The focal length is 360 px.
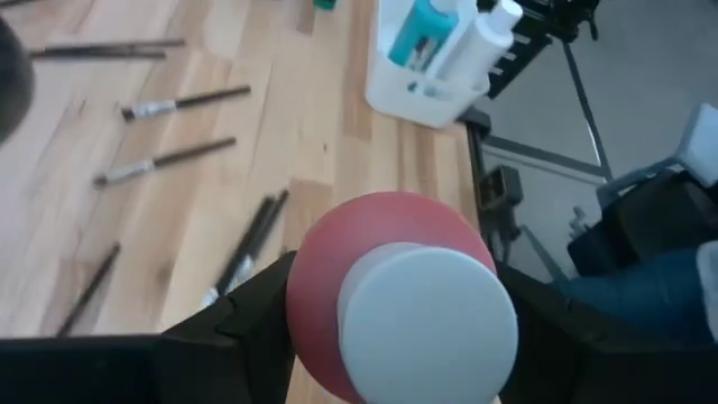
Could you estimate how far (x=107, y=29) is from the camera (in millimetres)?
395

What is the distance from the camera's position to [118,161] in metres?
0.34

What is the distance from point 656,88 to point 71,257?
333.7 centimetres

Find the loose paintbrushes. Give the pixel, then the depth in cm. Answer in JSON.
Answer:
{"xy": [184, 103], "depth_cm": 38.3}

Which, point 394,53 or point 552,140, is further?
point 552,140

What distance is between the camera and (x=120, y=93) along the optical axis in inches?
14.43

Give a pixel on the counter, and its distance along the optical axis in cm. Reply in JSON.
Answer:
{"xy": [336, 146], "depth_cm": 42.6}

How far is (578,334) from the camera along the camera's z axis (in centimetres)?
6.1

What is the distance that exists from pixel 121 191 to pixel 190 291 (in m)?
0.11

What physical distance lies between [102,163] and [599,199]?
1.23 m

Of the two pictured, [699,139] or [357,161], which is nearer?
[357,161]

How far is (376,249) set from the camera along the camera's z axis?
7.3cm

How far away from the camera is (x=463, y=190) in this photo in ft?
1.51

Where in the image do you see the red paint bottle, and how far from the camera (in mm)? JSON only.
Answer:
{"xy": [386, 293], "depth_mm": 56}

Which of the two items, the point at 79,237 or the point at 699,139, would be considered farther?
the point at 699,139

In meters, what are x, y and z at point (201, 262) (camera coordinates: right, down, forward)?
(-0.142, 0.050, 0.322)

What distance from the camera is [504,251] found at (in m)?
0.42

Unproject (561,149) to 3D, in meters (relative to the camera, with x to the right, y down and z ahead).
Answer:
(1.045, -0.291, 1.886)

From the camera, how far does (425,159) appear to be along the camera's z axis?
463 mm

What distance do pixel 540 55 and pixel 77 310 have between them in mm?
2580
